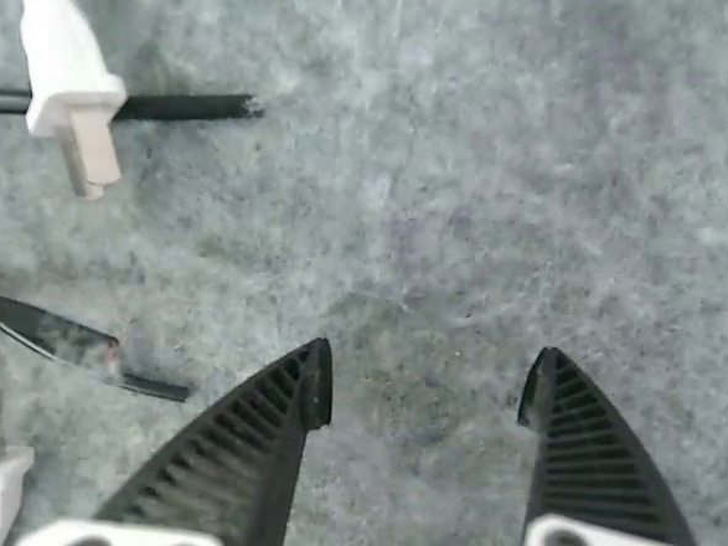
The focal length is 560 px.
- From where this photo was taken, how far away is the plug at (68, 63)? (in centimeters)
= 11.1
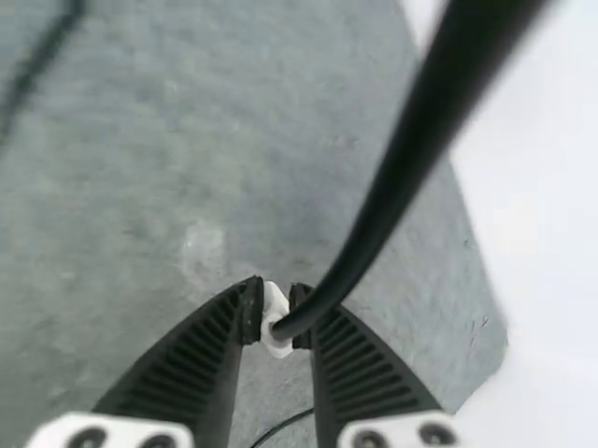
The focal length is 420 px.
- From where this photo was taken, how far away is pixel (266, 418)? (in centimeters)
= 32.1
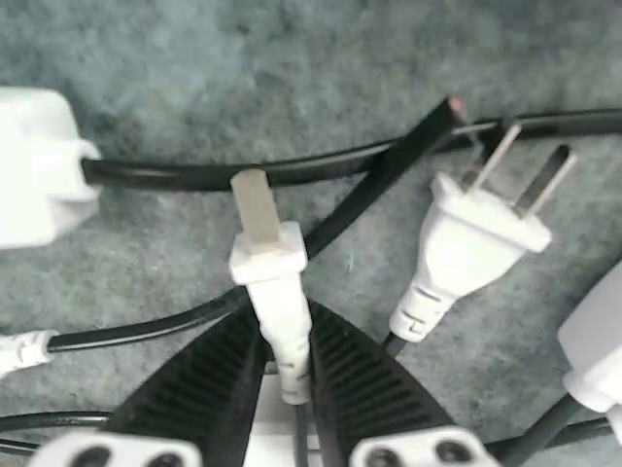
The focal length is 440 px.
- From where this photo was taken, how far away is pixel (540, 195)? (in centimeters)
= 9.1
